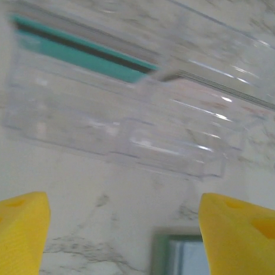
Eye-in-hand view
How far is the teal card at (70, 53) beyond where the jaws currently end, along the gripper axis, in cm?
About 9.0 centimeters.
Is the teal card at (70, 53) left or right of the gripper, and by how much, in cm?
Left 3.7 centimeters.
